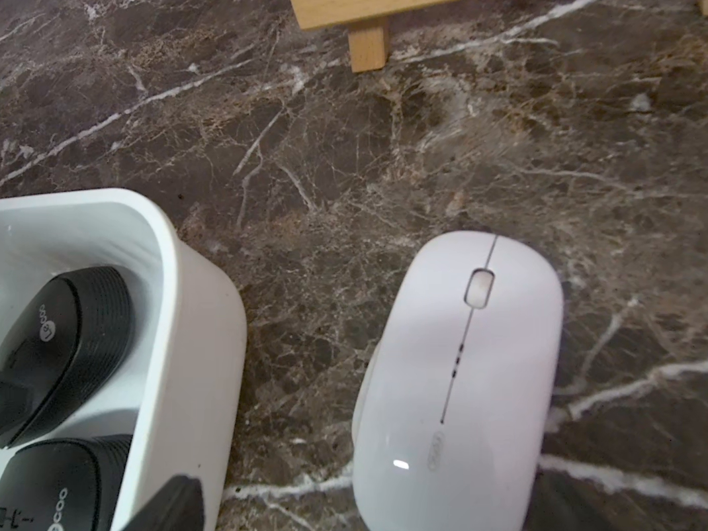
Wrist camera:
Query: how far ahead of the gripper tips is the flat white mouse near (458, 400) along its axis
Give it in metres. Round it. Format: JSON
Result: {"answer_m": 0.04}
